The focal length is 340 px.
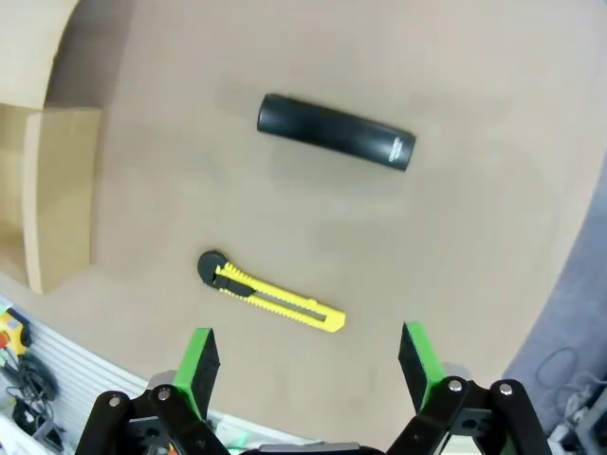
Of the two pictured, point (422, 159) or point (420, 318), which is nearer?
point (422, 159)

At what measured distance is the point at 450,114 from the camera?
25.1 centimetres

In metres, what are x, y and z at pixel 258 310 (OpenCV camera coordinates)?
(-0.045, 0.074, 0.331)

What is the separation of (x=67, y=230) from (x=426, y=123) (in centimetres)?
34.9

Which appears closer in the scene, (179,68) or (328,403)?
(179,68)

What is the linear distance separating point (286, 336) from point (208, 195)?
0.158m

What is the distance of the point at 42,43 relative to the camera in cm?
19.6

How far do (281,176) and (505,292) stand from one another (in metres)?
0.238

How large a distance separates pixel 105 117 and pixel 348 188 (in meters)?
0.247

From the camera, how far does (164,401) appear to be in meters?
0.097

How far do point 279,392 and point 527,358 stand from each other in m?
1.497

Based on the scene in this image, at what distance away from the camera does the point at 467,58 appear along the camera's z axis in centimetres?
23.4

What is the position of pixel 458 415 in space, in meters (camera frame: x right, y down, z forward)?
(0.050, 0.059, 0.095)

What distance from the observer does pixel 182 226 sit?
1.029 feet

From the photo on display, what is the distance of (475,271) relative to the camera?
0.288 metres

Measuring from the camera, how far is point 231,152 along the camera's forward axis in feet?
0.937

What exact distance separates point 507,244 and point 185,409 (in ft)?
0.953

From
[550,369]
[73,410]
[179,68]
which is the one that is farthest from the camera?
[550,369]

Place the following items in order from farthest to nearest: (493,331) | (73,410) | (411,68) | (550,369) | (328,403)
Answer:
(550,369)
(73,410)
(328,403)
(493,331)
(411,68)

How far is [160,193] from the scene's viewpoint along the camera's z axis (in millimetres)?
306

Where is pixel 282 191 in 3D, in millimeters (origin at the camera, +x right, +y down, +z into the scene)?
(-19, -37, 290)

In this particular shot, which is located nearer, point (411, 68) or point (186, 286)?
point (411, 68)

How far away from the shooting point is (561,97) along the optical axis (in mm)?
228
